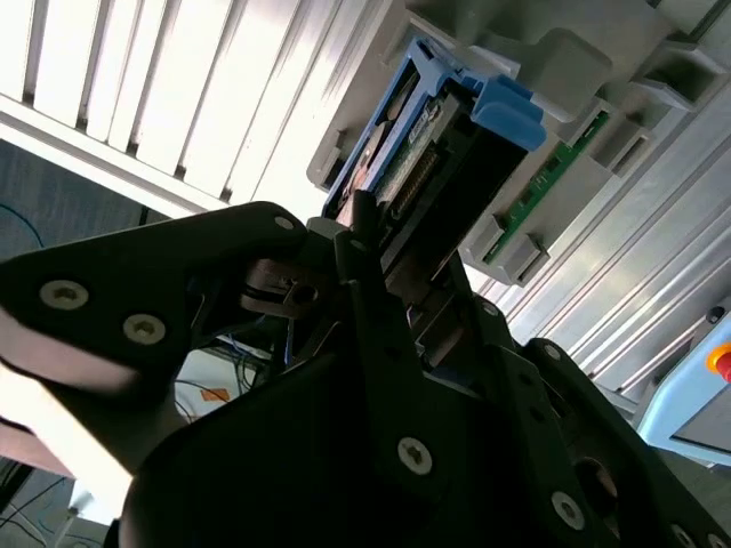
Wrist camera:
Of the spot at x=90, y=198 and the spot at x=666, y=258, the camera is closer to the spot at x=666, y=258.
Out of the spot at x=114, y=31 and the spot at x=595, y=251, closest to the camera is the spot at x=114, y=31.
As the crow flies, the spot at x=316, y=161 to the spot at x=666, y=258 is 30.9cm.
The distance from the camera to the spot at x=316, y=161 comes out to 34.7cm.
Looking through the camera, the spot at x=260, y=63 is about 32.0cm away.
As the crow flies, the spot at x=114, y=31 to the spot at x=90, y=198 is 115.3cm.
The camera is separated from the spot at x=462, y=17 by 29.5cm.
